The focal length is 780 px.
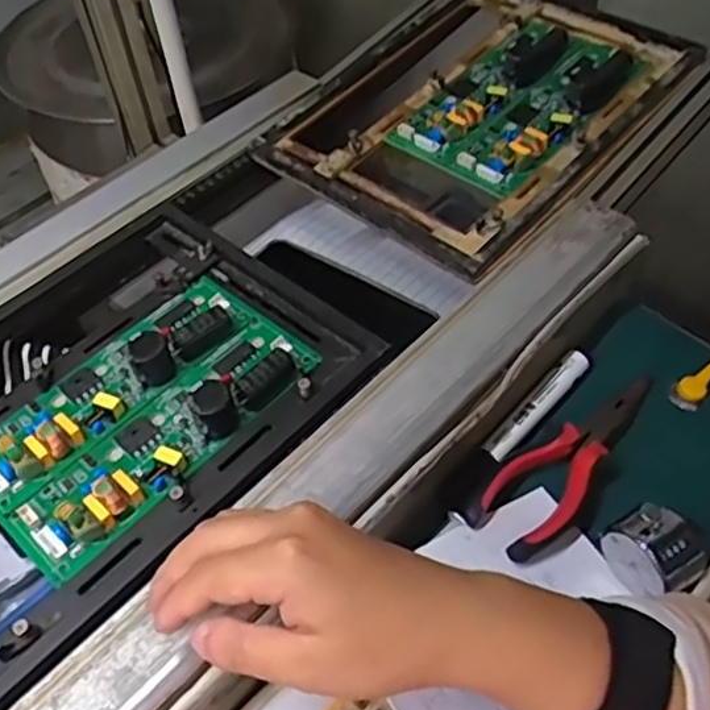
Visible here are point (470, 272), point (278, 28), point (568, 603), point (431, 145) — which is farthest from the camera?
point (278, 28)

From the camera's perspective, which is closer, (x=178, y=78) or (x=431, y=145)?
(x=431, y=145)

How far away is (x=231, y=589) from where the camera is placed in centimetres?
30.1

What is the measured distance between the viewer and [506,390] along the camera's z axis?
0.46 meters

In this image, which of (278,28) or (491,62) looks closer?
(491,62)

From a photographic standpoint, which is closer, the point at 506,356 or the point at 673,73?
the point at 506,356

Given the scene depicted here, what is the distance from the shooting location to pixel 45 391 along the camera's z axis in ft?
1.55

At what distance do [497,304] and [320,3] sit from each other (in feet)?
3.62

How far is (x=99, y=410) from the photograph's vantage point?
1.477ft

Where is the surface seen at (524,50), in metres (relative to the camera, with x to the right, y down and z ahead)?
(0.140, -0.250, 0.640)

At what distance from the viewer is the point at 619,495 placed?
484 mm

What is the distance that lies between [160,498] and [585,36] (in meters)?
0.56

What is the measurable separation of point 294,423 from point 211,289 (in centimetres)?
12.8

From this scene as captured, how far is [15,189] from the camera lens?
80.46 inches

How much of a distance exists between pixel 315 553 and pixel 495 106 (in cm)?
45.1

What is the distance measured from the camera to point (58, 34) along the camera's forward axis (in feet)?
3.78

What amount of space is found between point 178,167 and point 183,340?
0.701 feet

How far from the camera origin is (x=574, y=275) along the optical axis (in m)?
0.51

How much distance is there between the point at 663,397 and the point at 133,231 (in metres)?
0.39

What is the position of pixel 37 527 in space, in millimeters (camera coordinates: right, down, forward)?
(-167, 91, 407)

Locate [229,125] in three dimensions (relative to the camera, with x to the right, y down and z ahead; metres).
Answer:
(-0.110, -0.201, 0.677)

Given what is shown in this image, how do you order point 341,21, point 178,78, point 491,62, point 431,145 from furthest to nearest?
point 341,21 → point 178,78 → point 491,62 → point 431,145

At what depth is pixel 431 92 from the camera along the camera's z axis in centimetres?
64.9
